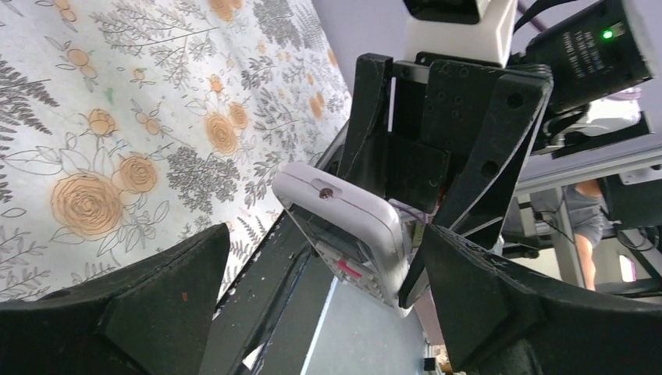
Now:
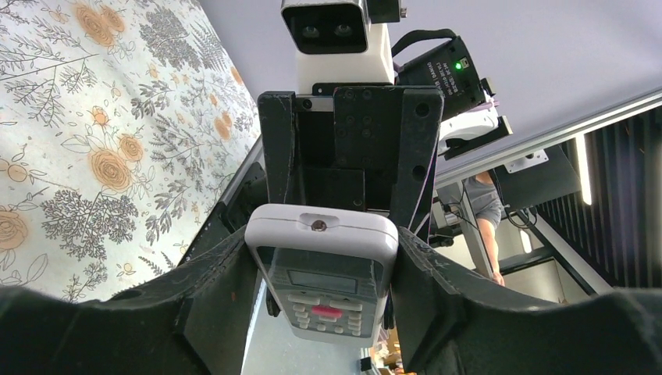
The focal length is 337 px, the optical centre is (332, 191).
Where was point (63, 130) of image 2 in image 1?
[188, 93]
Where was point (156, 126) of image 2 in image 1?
[260, 98]
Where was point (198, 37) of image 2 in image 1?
[301, 17]
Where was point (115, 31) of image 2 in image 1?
[233, 7]
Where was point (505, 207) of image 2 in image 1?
[614, 223]
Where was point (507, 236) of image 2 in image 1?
[601, 259]
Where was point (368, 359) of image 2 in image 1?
[433, 360]
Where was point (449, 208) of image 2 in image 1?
[540, 216]
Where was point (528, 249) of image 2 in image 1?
[628, 278]
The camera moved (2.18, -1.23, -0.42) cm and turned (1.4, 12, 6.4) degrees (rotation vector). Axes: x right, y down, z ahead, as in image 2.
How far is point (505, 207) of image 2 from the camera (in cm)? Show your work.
Same point in image 1: (614, 223)
Lens distortion: small
Without the rotation = (614, 223) rotated by (-1.4, -12, -6.4) degrees = (513, 203)
Parallax in x = 513 - 505 = 8 px, too small to triangulate
Depth by eye: about 94.1 cm
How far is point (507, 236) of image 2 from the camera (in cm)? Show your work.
Same point in image 1: (601, 259)
Lens distortion: small
Without the rotation = (601, 259) rotated by (-1.4, -12, -6.4) degrees = (507, 235)
Parallax in y = 235 - 236 = -1 px, too small to triangulate
Depth by eye: about 497.7 cm
